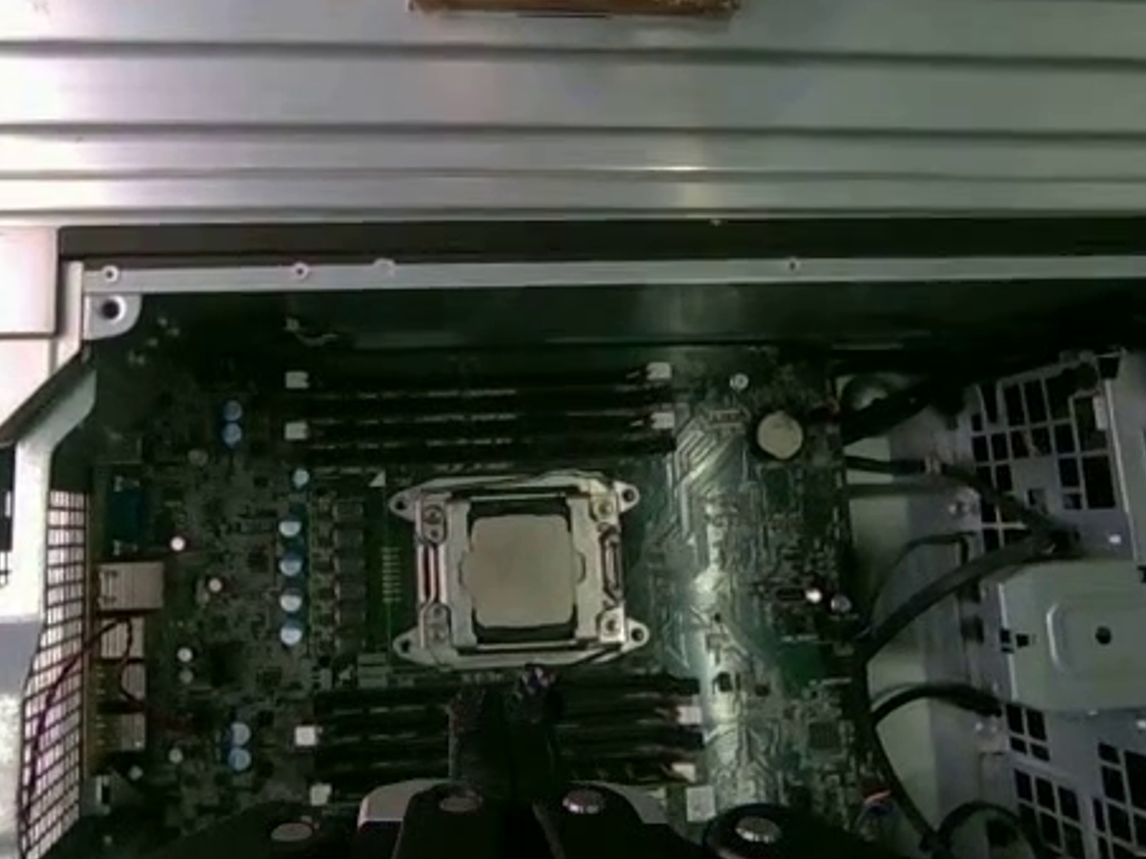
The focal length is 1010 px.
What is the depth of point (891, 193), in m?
0.48
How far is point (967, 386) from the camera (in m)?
0.45
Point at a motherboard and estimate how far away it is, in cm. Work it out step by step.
Pixel: (346, 533)
Opposite edges: (95, 576), (848, 576)
Size in the image = 848 - 95 = 753 px
Actual size ≈ 30.4 cm
Distance from the camera = focal length * actual size / size in the image = 1010 * 30.4 / 753 = 40.8 cm
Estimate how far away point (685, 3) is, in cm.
48.0
